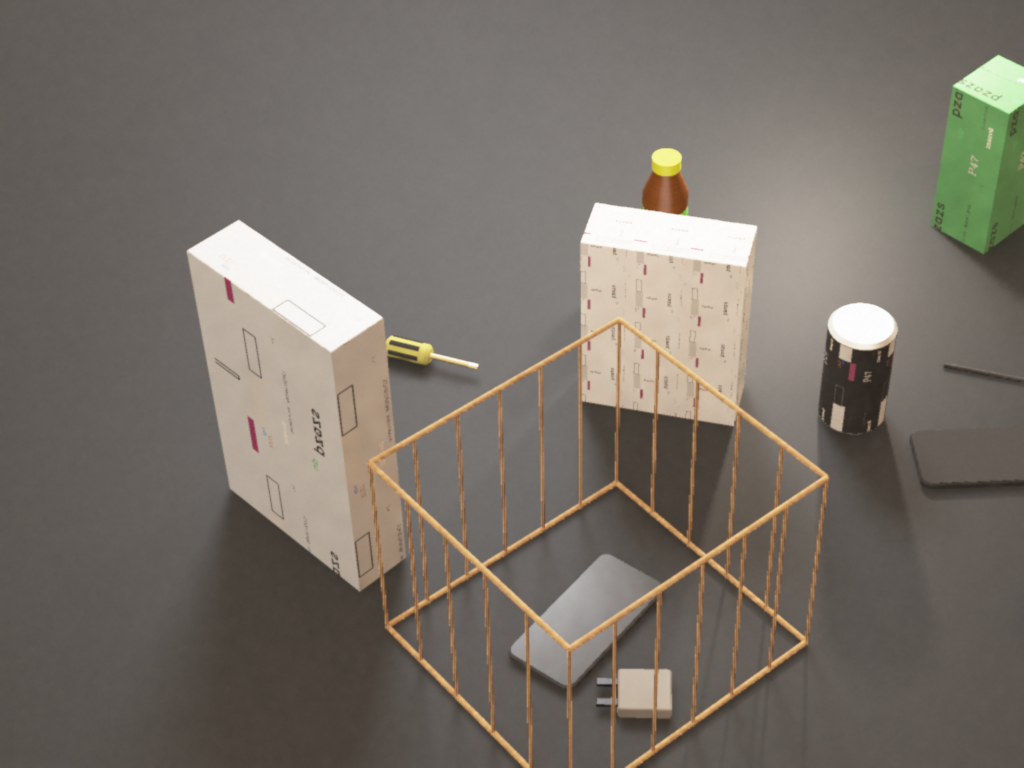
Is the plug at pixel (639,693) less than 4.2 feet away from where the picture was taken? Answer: Nope
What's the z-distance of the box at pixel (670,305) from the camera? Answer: Approx. 6.1 feet
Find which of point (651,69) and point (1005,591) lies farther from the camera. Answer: Point (651,69)
